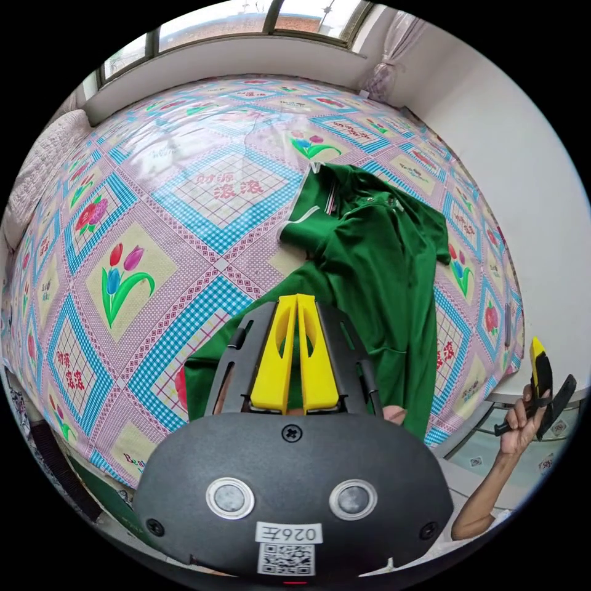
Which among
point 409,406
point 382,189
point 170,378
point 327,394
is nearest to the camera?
point 327,394

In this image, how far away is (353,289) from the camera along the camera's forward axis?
213mm

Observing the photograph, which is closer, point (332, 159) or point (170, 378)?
point (170, 378)

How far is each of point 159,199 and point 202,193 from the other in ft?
0.297

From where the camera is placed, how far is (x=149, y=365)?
0.559ft

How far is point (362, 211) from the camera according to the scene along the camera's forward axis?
0.216 metres

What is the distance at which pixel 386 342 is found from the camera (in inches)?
8.38

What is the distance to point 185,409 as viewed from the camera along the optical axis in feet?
0.552

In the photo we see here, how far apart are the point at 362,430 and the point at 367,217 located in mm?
248

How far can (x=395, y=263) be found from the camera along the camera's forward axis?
222 millimetres

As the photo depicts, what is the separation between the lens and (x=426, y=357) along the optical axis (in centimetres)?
23.2

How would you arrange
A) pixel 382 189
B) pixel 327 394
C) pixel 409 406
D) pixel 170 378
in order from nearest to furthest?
1. pixel 327 394
2. pixel 170 378
3. pixel 409 406
4. pixel 382 189

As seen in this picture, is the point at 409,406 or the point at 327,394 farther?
the point at 409,406

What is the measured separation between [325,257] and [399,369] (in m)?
0.185

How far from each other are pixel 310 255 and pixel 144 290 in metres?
0.251

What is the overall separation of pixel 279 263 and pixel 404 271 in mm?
184

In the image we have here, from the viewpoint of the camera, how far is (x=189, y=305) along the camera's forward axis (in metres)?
0.199

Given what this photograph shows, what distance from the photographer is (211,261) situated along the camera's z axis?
0.219 metres

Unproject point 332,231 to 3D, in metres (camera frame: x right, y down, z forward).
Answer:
(0.045, -0.089, 0.212)

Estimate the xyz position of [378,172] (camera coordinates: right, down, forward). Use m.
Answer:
(0.204, -0.324, 0.339)

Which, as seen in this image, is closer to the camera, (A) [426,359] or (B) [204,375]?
(B) [204,375]

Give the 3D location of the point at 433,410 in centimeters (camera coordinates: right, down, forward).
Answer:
(26.7, 21.9, 23.4)

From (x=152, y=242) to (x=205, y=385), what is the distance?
0.231m
